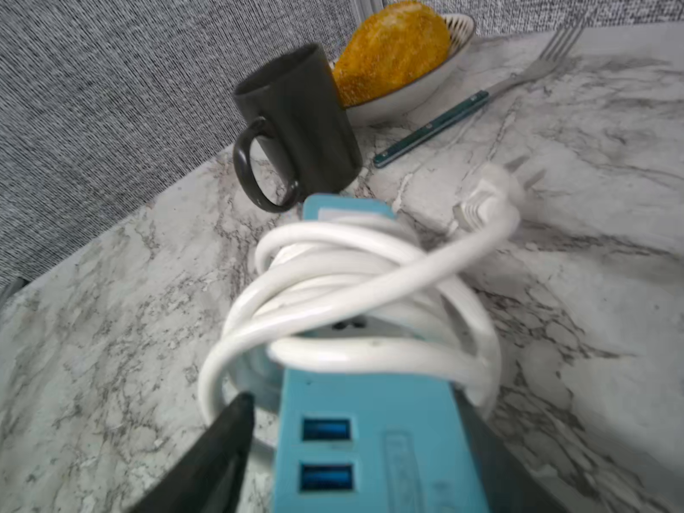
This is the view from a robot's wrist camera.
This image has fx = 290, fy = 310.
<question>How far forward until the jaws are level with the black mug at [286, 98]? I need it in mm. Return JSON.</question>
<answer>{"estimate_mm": 176}</answer>
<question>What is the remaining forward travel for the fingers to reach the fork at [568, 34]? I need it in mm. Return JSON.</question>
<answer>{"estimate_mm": 310}</answer>
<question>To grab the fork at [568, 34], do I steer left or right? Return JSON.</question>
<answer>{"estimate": "right"}</answer>
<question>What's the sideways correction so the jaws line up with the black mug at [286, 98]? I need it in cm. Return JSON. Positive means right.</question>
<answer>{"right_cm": -5.3}</answer>
